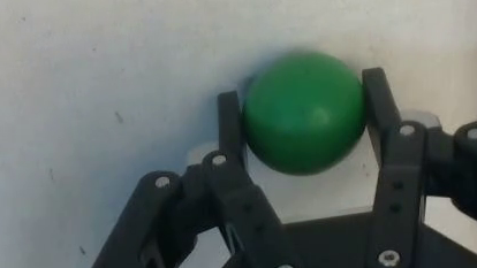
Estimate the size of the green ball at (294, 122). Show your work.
True span ≈ 4.2 cm
Edges: (259, 158), (348, 69)
Apparent span = √((348 - 259)² + (158 - 69)²) = 126 px
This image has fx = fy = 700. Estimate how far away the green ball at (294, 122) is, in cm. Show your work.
Distance = focal length × true span / apparent span = 700 × 4.2 / 126 = 23.3 cm
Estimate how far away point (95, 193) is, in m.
0.29
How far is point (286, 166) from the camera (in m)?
0.24
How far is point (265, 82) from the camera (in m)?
0.24
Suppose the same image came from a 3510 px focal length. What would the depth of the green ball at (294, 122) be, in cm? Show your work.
Distance = focal length × true span / apparent span = 3510 × 4.2 / 126 = 117.0 cm
